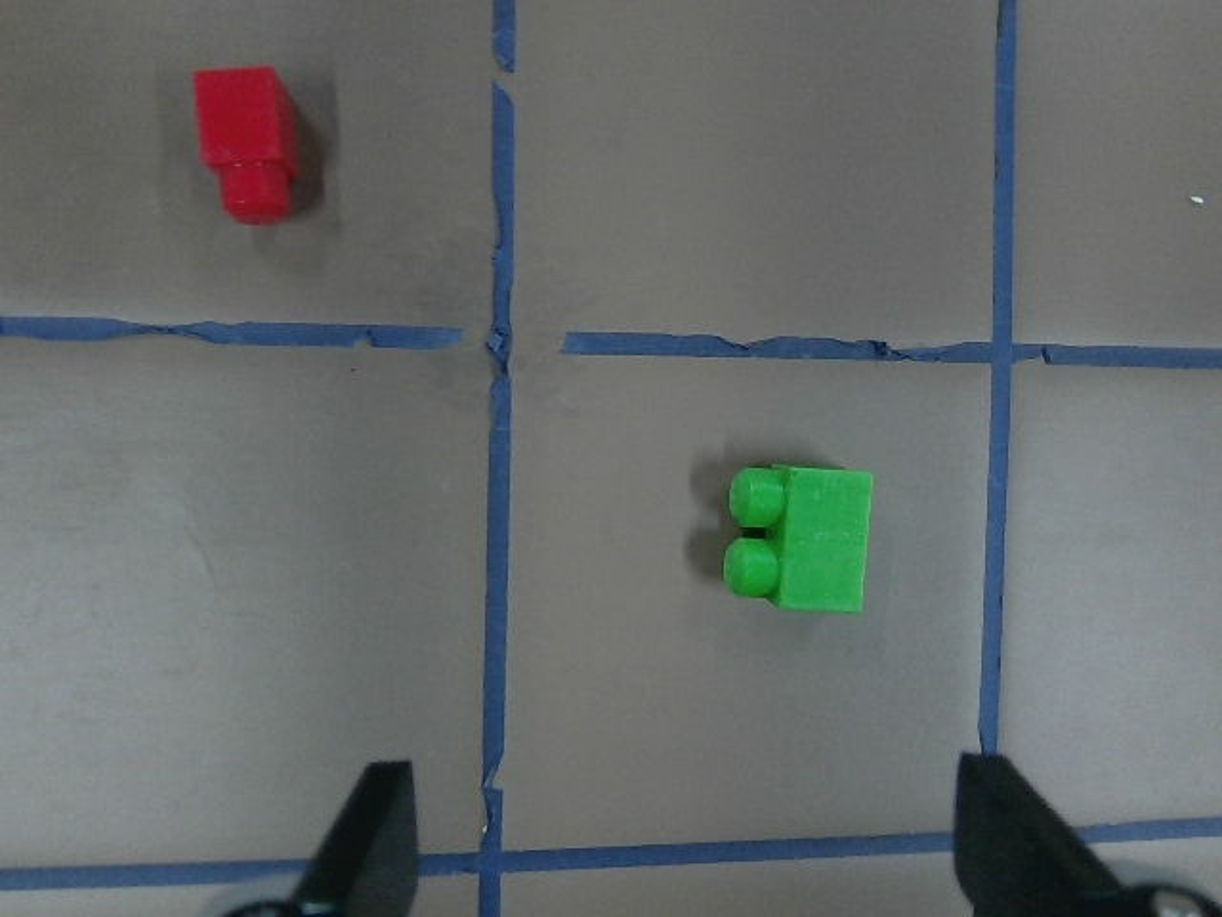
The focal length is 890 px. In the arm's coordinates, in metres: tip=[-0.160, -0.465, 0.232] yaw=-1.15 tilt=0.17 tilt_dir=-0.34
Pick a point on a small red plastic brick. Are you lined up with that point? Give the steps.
Small red plastic brick: at (243, 106)
Spot straight below the gripper: (581, 590)
Error right in the image ~ -0.133 m
Error up in the image ~ 0.204 m
Image right, in the arm's axes = (cos(yaw), sin(yaw)) = (cos(-1.15), sin(-1.15)) = (0.408, -0.913)
Image up, in the arm's axes = (-sin(yaw), cos(yaw)) = (0.913, 0.408)
Move = error right * image right + error up * image up = -0.133 * (0.408, -0.913) + 0.204 * (0.913, 0.408) = (0.132, 0.205) m
Target = tip + move = (-0.160, -0.465) + (0.132, 0.205) = (-0.028, -0.260) m
Distance to move = sqrt(0.132**2 + 0.205**2) = 0.244 m
Lined up (within 0.02 m)? 0.244 >= 0.02, so no
